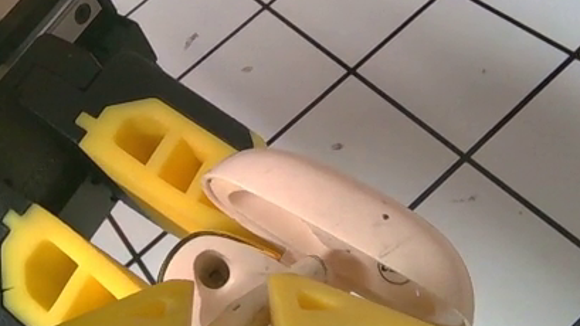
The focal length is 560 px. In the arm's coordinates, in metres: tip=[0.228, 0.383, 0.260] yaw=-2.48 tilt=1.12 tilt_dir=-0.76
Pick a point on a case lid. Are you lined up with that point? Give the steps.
Case lid: at (360, 223)
Going straight down, the gripper lands at: (230, 307)
Offset right in the picture ≈ 0.023 m
Offset up in the picture ≈ 0.011 m
Picture right, in the arm's axes = (cos(yaw), sin(yaw)) = (cos(-2.48), sin(-2.48)) = (-0.789, -0.614)
Picture up, in the arm's axes = (-sin(yaw), cos(yaw)) = (0.614, -0.789)
Move = offset right · picture right + offset up · picture up = 0.023 · (-0.789, -0.614) + 0.011 · (0.614, -0.789) = (-0.011, -0.023) m
Target = tip + move = (0.228, 0.383) + (-0.011, -0.023) = (0.217, 0.360) m
Distance to move = √((-0.011)² + (-0.023)²) = 0.025 m
Lined up (within 0.02 m)? 0.025 ≥ 0.02, so no
